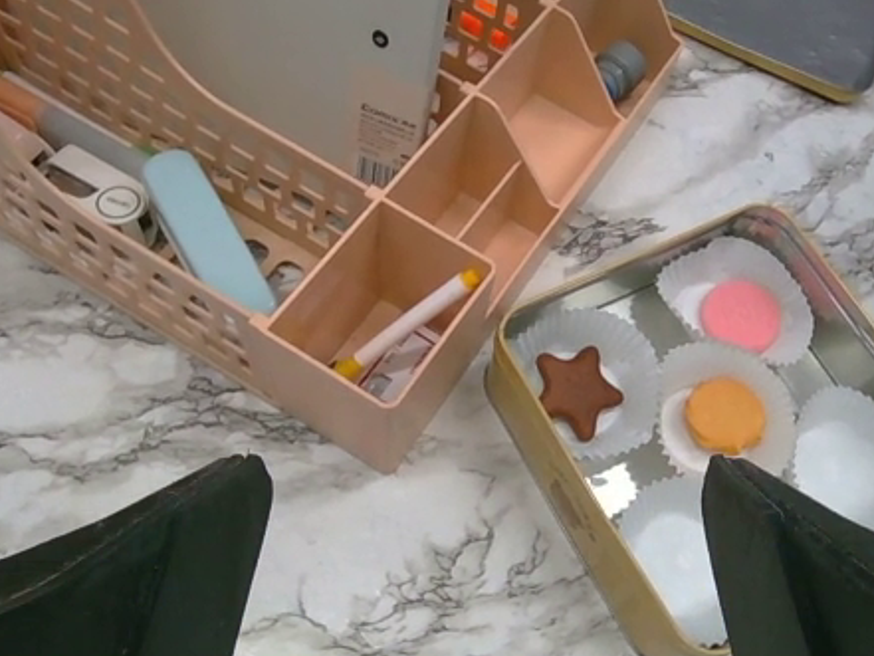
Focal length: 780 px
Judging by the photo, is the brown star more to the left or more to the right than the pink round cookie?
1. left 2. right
1

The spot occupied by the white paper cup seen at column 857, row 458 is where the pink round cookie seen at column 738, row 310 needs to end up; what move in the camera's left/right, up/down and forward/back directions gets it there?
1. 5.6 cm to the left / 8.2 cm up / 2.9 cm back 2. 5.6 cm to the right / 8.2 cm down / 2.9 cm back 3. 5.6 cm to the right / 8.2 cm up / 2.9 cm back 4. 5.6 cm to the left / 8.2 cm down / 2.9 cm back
2

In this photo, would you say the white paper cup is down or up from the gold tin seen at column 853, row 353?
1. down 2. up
1

